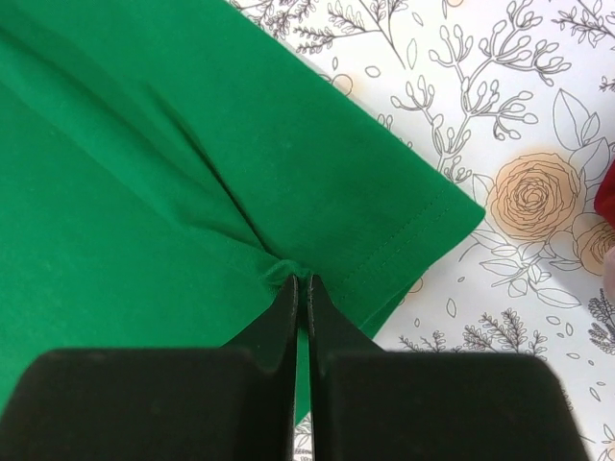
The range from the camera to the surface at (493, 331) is eighteen centimetres.
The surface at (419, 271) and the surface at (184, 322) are twelve centimetres apart.
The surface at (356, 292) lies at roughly seventeen centimetres from the camera.
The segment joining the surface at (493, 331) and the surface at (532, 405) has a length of seventeen centimetres.
